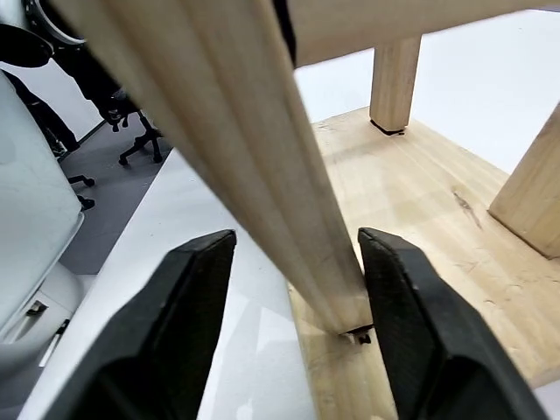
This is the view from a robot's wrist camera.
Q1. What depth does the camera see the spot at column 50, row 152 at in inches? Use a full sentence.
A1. The spot at column 50, row 152 is at a depth of 7.3 in.

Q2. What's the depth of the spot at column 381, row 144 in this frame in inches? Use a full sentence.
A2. Relative to the camera, the spot at column 381, row 144 sits at a depth of 8.8 in.

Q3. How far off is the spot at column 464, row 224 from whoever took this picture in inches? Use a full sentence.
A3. The spot at column 464, row 224 is at a depth of 5.8 in.

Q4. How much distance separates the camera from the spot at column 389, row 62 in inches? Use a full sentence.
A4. The camera depth at the spot at column 389, row 62 is 8.1 in.

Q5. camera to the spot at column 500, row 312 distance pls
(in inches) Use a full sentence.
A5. From the lens, the spot at column 500, row 312 is about 4.3 in away.

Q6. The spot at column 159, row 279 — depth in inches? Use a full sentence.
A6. The estimated depth of the spot at column 159, row 279 from the camera is 2.5 in.

